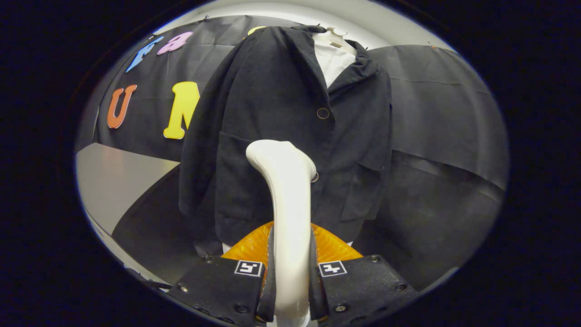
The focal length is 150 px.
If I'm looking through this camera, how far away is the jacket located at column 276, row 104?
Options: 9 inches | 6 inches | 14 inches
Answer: 9 inches
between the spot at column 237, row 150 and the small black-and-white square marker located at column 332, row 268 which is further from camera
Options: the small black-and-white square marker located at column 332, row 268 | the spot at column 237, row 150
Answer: the spot at column 237, row 150
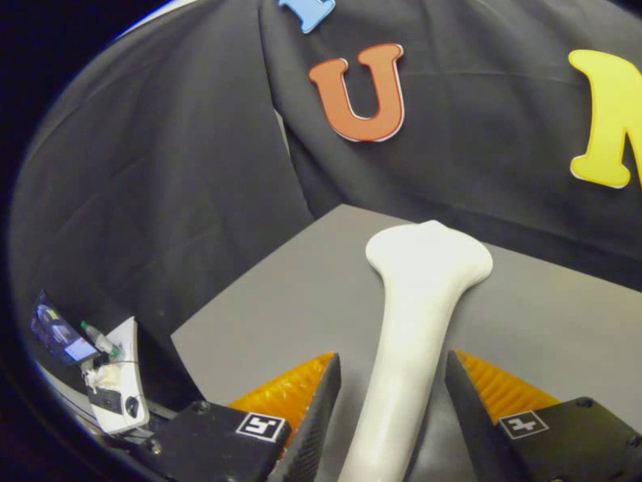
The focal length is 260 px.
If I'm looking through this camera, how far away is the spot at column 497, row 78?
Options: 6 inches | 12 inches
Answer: 12 inches
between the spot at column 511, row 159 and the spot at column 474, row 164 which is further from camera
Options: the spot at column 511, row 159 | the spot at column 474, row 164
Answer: the spot at column 474, row 164
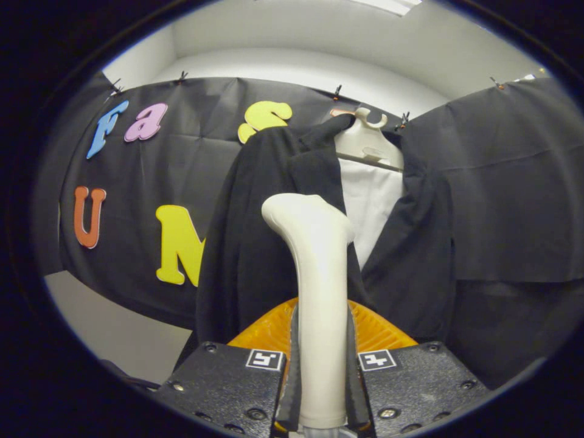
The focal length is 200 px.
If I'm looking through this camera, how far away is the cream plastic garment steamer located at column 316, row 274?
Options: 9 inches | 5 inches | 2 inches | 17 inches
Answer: 5 inches
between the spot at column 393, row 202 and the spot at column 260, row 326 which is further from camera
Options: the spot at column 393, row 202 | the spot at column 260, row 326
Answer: the spot at column 393, row 202
